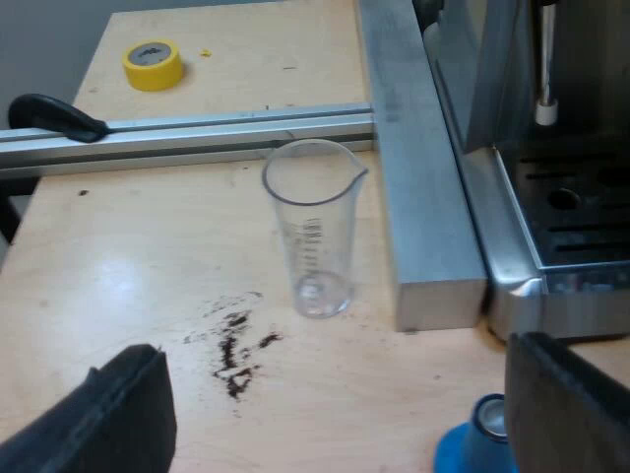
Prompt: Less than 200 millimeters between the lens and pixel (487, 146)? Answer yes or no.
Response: no

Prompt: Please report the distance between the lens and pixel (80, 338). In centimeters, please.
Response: 39.2 centimeters, roughly.

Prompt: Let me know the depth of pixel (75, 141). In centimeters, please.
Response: 49.9 centimeters, roughly.

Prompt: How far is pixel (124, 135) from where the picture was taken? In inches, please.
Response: Looks like 19.7 inches.

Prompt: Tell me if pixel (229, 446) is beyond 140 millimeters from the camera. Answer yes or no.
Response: yes

